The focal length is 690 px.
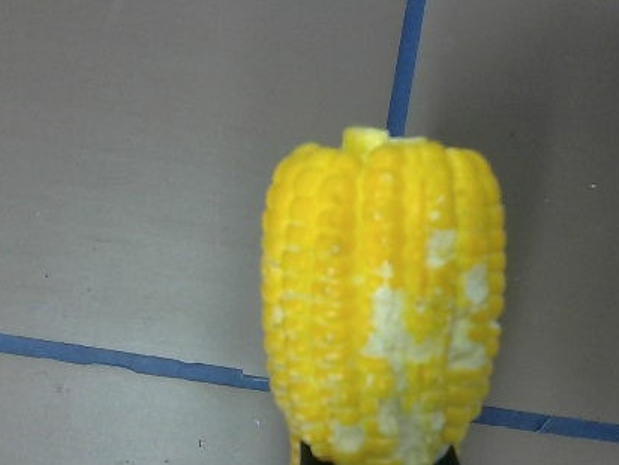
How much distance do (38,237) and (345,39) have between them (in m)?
0.195

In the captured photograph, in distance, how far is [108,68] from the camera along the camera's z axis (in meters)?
0.370

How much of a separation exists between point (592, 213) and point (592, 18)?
10.3cm

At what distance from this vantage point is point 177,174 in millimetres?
372

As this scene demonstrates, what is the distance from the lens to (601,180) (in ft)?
1.213

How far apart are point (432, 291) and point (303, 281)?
0.024 m

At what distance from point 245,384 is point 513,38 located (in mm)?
234

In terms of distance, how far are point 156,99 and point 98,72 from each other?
3.4 centimetres

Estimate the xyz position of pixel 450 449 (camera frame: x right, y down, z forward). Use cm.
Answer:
(2.9, 4.4, 14.2)

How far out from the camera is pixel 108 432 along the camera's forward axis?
378 millimetres

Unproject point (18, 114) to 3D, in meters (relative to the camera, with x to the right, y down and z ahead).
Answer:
(-0.154, -0.063, 0.372)

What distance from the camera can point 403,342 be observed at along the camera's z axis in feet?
0.417

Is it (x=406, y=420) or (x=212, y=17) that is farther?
(x=212, y=17)

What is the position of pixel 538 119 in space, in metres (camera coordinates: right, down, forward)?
(0.122, -0.060, 0.369)

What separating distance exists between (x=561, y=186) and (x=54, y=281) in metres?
0.276

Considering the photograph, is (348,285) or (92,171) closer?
(348,285)

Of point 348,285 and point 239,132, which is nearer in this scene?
point 348,285

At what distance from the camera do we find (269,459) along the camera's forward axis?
1.240ft

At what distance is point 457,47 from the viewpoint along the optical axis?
36.8cm

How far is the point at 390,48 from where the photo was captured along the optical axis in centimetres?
36.8

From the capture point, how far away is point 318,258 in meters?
0.129
